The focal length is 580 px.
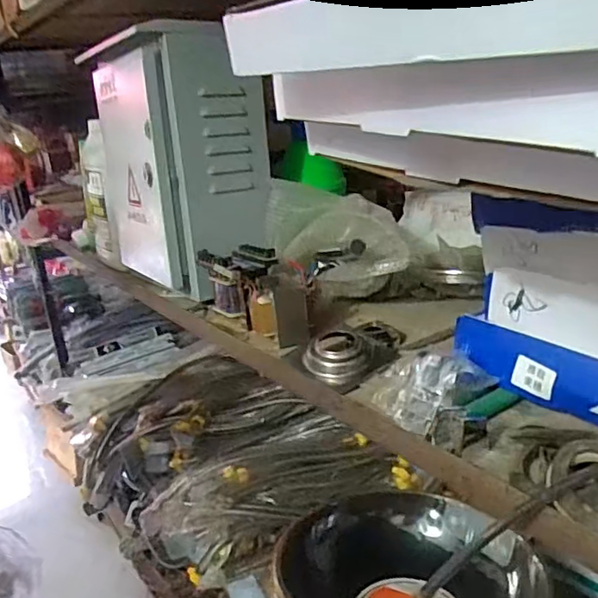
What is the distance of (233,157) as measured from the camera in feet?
2.878

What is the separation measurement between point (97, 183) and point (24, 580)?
2.232 feet

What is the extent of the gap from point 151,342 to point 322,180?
1208mm

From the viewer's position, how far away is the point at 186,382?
1.653 m

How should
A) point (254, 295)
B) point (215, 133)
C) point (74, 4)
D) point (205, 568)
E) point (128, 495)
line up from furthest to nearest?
point (128, 495) → point (74, 4) → point (205, 568) → point (215, 133) → point (254, 295)

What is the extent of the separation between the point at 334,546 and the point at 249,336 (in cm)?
33.7

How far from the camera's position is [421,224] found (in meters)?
0.907

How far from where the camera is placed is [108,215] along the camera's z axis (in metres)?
1.101

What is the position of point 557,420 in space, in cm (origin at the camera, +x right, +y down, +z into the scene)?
(24.0, 11.2, 53.6)

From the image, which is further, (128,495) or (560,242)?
(128,495)

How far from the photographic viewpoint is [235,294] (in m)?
0.781

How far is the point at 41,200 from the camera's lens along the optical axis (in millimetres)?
1641

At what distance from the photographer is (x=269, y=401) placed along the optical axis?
1494mm

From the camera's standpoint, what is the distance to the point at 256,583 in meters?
1.008

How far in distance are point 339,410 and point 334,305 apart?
28.8 cm

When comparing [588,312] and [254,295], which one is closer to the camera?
[588,312]

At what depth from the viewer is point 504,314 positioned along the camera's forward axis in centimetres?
57.5

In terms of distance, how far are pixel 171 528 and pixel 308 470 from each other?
28.6 cm

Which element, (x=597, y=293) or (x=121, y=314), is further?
(x=121, y=314)

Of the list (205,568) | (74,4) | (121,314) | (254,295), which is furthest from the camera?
(121,314)

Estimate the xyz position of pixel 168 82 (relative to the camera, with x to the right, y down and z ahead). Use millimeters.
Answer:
(-181, -301, 804)

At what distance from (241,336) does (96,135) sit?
0.574 meters

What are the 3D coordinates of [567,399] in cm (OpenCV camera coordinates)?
(23.9, 8.9, 51.6)
